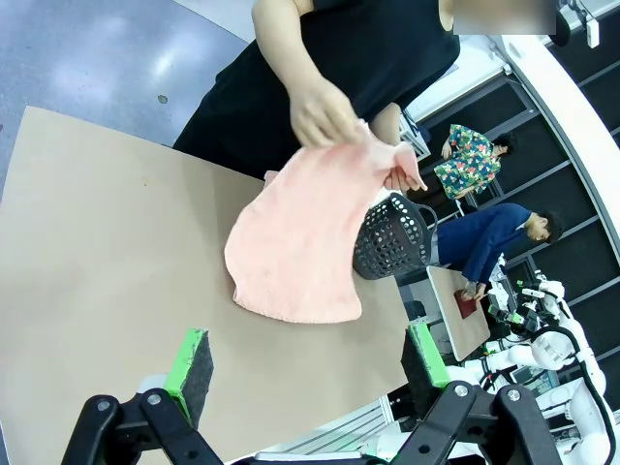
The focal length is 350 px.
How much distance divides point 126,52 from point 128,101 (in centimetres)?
46.2

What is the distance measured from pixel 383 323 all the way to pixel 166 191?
737 millimetres

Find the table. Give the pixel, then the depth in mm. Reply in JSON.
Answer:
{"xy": [107, 262], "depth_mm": 468}

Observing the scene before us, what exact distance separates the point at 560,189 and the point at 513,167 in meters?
0.674

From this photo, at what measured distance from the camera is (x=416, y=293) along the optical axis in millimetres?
2756

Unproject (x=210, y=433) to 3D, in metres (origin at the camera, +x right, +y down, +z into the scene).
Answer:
(-0.152, 0.300, 0.470)

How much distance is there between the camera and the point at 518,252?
151.16 inches

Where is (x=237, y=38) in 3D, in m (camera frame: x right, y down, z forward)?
(-0.741, -2.071, 3.188)

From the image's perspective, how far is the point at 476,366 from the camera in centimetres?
184.5

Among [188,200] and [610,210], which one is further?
[610,210]

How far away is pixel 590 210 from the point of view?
316.9cm

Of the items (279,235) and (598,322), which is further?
(598,322)

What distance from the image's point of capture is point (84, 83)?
153.3 cm

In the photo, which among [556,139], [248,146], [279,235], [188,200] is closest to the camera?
[188,200]

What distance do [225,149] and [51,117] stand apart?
441mm

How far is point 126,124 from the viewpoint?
1687 mm

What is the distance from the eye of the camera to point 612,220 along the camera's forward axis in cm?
290.1

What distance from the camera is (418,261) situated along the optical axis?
95.0 centimetres
